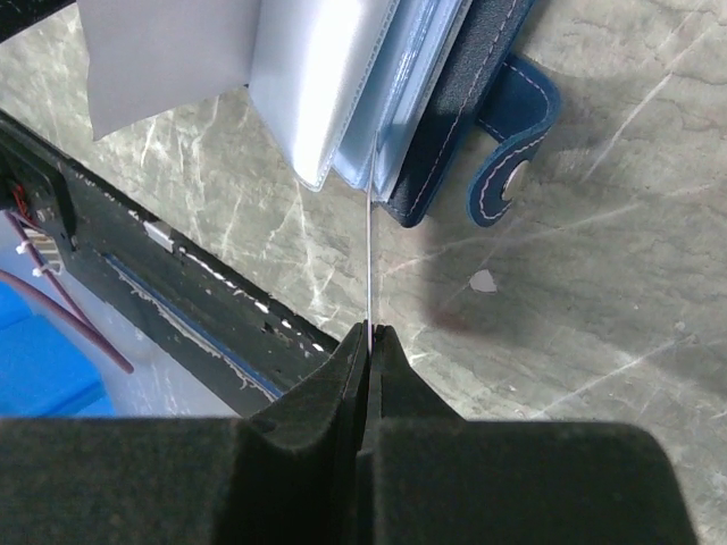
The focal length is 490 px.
Prompt: What's the z-distance of point (122,360) from the camera? Tell me briefly.
Response: Looks like 0.403 m.

Prompt: What's the straight distance from point (711,43) over to point (457,73)? Tell me briefly.
Response: Looks like 0.057 m.

Prompt: How much further from the camera does point (140,219) appear to be than point (385,103)? Tell me briefly.
Response: The gap is 0.178 m.

Prompt: Which of these two is further from the camera: point (228,209), point (711,43)? Tell me briefly.
Response: It's point (228,209).

Prompt: Say whether point (457,73) is located less than 0.28 m from the camera that shot this. True or false?
Response: true

